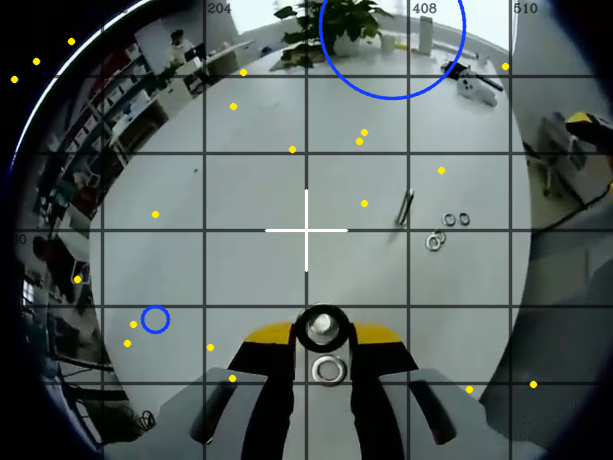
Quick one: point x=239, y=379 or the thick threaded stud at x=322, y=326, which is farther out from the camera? the thick threaded stud at x=322, y=326
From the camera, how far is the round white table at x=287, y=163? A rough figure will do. about 30 centimetres
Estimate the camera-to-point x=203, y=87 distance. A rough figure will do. about 272 centimetres
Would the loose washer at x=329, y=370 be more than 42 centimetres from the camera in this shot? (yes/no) no
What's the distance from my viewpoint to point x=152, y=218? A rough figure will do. about 32 centimetres
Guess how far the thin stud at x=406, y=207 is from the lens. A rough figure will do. about 19 centimetres
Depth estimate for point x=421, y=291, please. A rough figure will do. about 19 centimetres
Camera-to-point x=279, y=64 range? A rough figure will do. about 59 centimetres
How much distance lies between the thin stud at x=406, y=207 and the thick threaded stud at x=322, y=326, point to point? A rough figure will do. about 14 centimetres
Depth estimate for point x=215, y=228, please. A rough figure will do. about 27 centimetres
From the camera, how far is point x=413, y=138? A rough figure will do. about 29 centimetres
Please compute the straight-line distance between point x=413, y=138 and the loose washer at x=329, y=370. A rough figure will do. about 36 centimetres
